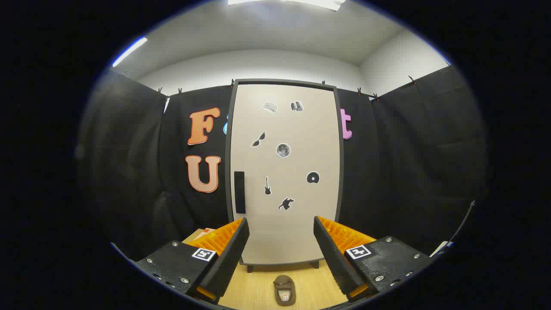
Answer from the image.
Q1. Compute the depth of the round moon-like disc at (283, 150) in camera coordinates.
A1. 42.3 cm

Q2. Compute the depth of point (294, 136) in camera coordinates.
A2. 42.9 cm

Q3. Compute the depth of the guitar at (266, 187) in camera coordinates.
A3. 41.3 cm

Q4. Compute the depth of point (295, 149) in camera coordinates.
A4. 42.6 cm

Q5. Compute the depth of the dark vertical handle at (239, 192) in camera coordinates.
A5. 38.2 cm

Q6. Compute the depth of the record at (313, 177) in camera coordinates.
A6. 42.5 cm

